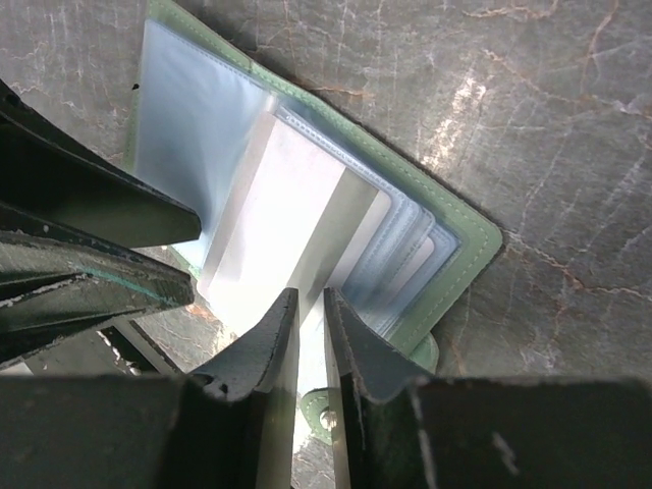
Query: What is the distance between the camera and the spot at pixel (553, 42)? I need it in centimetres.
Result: I'd say 10.9 cm.
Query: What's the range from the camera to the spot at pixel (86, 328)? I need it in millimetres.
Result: 154 mm, roughly.
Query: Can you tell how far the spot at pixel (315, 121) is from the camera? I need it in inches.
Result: 5.8 in or so.
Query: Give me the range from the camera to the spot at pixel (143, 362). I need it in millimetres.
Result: Maybe 264 mm.
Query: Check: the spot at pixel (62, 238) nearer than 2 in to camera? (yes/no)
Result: No
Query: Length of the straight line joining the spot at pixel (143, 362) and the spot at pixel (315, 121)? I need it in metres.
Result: Best guess: 0.195 m.
